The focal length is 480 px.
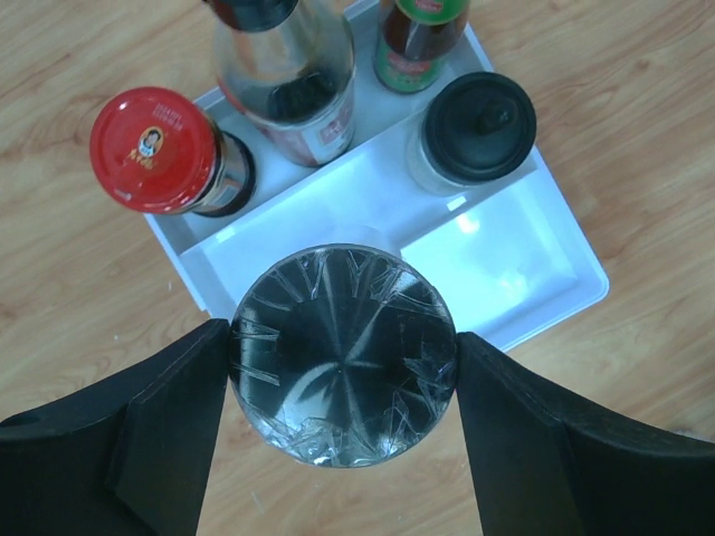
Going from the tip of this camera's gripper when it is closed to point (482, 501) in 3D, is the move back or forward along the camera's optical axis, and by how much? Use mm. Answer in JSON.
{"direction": "back", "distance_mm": 40}

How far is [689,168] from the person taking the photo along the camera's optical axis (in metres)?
0.389

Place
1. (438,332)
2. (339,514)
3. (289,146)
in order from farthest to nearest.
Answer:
(339,514), (289,146), (438,332)

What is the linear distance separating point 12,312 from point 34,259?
0.049 meters

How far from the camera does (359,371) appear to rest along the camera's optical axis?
14.2 centimetres

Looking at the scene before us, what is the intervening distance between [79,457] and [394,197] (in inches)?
13.45

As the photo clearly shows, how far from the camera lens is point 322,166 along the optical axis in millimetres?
376

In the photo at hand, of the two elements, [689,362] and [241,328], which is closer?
[241,328]

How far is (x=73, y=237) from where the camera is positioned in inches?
15.34

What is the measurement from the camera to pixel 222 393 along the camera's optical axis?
131 millimetres

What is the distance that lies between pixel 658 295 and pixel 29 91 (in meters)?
0.537

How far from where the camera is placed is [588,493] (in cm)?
6.2

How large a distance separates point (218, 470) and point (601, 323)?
1.131ft

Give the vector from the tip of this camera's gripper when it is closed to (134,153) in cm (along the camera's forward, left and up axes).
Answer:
(9.8, 11.1, 8.0)

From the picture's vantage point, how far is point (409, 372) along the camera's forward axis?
0.141 meters

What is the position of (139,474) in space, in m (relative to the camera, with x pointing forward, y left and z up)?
(0.079, 0.037, -0.035)

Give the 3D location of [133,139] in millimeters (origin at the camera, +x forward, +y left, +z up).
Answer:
(247, 116, 67)

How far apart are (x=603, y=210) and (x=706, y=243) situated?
0.290 ft

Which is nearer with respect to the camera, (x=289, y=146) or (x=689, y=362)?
(x=289, y=146)

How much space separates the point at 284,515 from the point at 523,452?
385 millimetres

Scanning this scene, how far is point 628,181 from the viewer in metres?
0.389

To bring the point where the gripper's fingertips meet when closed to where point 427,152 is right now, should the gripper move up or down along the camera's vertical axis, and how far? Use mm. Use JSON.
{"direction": "up", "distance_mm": 87}

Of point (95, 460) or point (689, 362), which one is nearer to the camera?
point (95, 460)

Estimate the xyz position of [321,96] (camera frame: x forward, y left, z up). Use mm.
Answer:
(217, 17, 77)

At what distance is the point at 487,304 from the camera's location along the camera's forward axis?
0.395 meters

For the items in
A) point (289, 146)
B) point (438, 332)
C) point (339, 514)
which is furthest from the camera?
point (339, 514)

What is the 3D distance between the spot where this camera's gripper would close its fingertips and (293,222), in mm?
249
